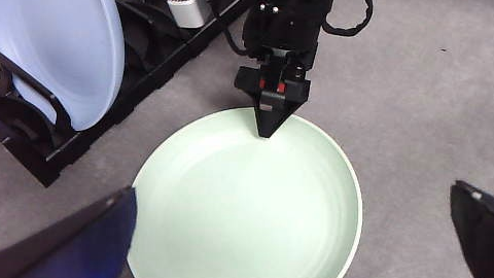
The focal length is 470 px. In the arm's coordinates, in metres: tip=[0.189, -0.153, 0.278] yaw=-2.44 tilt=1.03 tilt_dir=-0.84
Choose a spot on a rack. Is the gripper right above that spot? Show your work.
Rack: pixel (160, 47)
Going straight down, the gripper lands: below the image
Offset right in the image ≈ -0.154 m
Offset up in the image ≈ 0.295 m
Image right, in the arm's axes = (cos(yaw), sin(yaw)) = (cos(-2.44), sin(-2.44)) = (-0.764, -0.645)
Image up, in the arm's axes = (-sin(yaw), cos(yaw)) = (0.645, -0.764)
Move = offset right × image right + offset up × image up = -0.154 × (-0.764, -0.645) + 0.295 × (0.645, -0.764) = (0.308, -0.126) m
New position = tip + move = (0.189, -0.153) + (0.308, -0.126) = (0.497, -0.279) m
Length of the move = √(0.308² + (-0.126)²) = 0.333 m
Lined up (within 0.02 m)? 0.333 ≥ 0.02, so no
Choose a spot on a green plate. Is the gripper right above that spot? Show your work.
Green plate: pixel (247, 235)
Going straight down, the gripper lands: below the image
Offset right in the image ≈ -0.056 m
Offset up in the image ≈ 0.101 m
Image right, in the arm's axes = (cos(yaw), sin(yaw)) = (cos(-2.44), sin(-2.44)) = (-0.764, -0.645)
Image up, in the arm's axes = (-sin(yaw), cos(yaw)) = (0.645, -0.764)
Move = offset right × image right + offset up × image up = -0.056 × (-0.764, -0.645) + 0.101 × (0.645, -0.764) = (0.108, -0.041) m
New position = tip + move = (0.189, -0.153) + (0.108, -0.041) = (0.297, -0.194) m
Length of the move = √(0.108² + (-0.041)²) = 0.116 m
Lined up (within 0.02 m)? 0.116 ≥ 0.02, so no
